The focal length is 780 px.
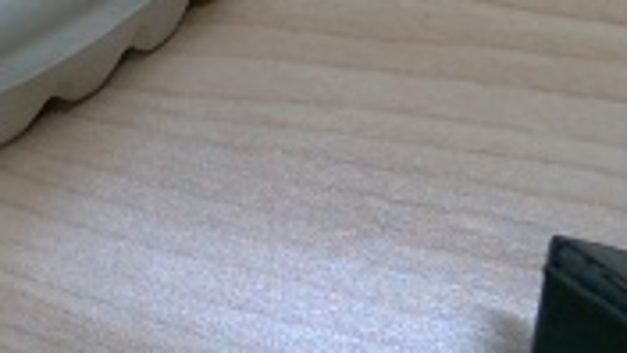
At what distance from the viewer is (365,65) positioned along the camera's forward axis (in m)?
0.133

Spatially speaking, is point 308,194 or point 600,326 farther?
point 308,194

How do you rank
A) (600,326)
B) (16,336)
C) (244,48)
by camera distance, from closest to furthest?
(600,326), (16,336), (244,48)

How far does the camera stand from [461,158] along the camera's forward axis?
126mm

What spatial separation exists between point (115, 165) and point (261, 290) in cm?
3.2

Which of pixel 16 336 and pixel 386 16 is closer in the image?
pixel 16 336

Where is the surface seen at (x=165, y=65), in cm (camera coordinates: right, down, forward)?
(-2.5, -1.9, 13.2)

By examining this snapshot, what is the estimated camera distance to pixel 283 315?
0.112 m

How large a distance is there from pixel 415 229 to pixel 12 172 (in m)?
0.064

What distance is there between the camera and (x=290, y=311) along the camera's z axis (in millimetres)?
113

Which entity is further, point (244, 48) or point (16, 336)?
point (244, 48)

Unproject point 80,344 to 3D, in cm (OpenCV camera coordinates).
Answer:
(-3.4, 2.5, 10.9)

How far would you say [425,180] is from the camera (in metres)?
0.124

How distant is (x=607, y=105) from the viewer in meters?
0.131

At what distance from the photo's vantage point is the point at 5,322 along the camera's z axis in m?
0.110

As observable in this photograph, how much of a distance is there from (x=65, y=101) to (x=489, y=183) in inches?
2.73

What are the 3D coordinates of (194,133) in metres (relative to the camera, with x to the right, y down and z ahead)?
(-0.020, -0.007, 0.126)

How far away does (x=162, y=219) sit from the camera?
11.9cm

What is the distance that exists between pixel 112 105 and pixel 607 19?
0.268 feet

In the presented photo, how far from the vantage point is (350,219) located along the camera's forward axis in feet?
0.395

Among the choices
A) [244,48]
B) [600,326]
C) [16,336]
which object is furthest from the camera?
[244,48]
